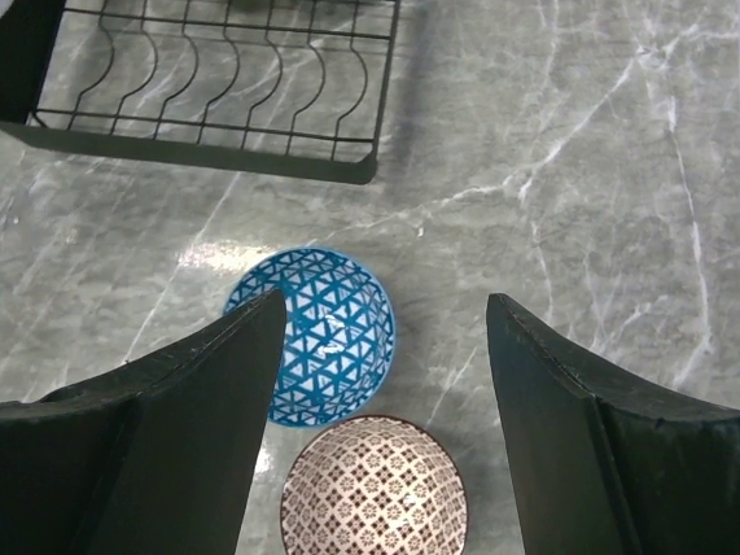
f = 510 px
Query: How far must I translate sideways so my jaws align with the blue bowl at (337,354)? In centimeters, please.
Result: Left: 4.3 cm
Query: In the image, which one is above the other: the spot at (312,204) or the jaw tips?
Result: The spot at (312,204)
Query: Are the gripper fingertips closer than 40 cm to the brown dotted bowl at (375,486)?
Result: Yep
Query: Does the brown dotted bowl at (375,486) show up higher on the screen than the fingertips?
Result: Nope
